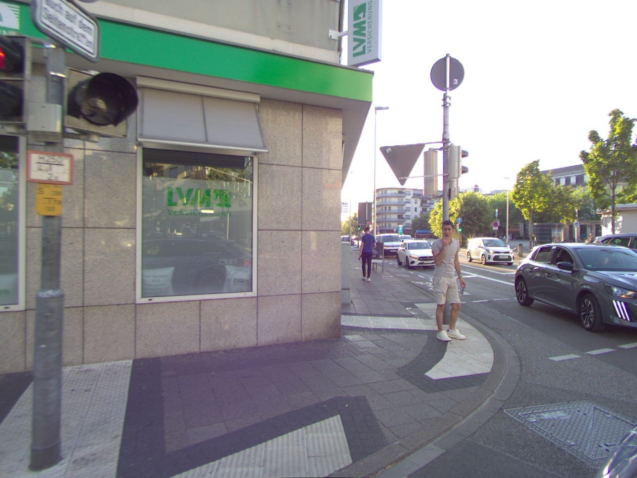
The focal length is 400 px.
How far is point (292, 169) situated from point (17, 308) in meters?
3.53

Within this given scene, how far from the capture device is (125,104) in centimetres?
282

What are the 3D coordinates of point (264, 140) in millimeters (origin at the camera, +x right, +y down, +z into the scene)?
(-740, -1281, 5358)

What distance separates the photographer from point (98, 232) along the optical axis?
459cm

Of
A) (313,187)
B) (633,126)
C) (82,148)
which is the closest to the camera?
(82,148)

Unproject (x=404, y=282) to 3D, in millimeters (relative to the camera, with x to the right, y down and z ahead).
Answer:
(2836, 1365, 13019)

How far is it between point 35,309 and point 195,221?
1922 millimetres

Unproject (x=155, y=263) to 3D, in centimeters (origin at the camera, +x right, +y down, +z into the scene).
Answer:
(-200, 29, 490)

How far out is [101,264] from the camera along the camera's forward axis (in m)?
4.61

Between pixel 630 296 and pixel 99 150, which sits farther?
pixel 630 296

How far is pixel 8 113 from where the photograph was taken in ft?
8.26

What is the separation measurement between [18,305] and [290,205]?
3286 mm

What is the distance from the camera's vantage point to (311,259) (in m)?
5.64

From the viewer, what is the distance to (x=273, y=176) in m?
5.38

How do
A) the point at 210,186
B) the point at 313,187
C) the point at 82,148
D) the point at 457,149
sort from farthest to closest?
1. the point at 457,149
2. the point at 313,187
3. the point at 210,186
4. the point at 82,148

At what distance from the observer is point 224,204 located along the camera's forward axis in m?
5.20

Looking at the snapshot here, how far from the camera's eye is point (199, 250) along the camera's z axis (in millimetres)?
5078

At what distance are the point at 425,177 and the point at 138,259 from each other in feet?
16.4

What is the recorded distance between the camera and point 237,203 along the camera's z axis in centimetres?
528

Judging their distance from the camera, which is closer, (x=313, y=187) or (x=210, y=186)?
(x=210, y=186)

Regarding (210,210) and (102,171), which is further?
(210,210)

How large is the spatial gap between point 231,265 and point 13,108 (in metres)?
3.04

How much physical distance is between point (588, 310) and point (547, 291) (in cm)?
137
